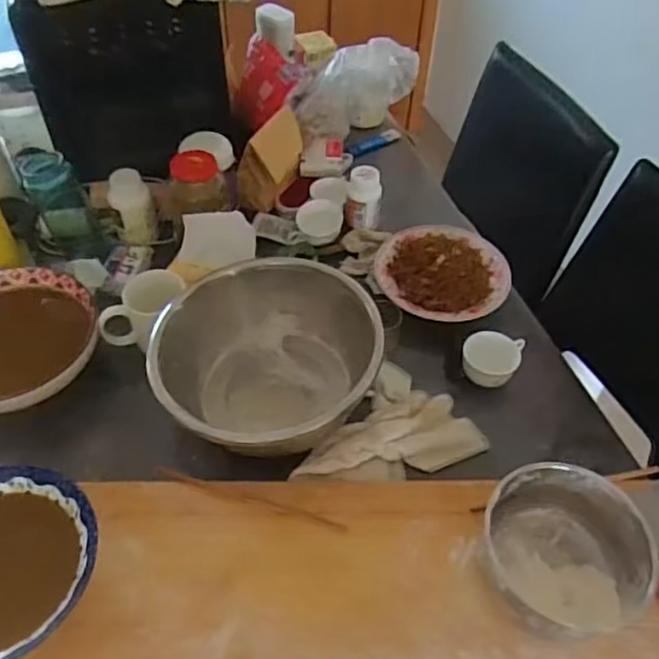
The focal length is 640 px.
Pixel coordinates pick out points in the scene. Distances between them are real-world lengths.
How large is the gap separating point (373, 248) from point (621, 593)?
0.555m

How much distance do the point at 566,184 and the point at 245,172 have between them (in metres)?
0.517

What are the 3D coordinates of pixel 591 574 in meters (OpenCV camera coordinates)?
(0.268, 0.249, 0.657)

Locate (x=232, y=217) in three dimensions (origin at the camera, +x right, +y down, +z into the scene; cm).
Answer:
(-12.9, -14.9, 85.5)

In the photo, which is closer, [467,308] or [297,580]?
[297,580]

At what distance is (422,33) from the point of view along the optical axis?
7.082 feet

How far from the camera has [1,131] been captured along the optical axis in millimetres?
1072

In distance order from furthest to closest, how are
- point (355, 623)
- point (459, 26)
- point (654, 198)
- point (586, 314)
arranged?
point (459, 26), point (586, 314), point (654, 198), point (355, 623)

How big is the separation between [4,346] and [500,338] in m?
0.736

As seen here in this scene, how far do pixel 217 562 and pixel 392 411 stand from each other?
26.1cm

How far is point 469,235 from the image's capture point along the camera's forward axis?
0.971m

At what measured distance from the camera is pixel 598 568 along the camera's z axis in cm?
65.6

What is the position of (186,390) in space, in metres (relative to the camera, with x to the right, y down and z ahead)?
(-0.172, 0.073, 0.773)

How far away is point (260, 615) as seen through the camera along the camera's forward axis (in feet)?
2.034

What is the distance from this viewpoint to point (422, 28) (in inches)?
84.68

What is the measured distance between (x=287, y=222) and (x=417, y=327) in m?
0.294

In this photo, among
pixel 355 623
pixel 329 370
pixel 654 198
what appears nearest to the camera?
pixel 355 623

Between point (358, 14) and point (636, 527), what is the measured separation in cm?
188.3

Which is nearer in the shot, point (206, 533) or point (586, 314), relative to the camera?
point (206, 533)

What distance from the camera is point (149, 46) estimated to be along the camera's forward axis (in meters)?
0.913

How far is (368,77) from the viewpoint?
106.8 centimetres

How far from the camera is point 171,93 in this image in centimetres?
95.8
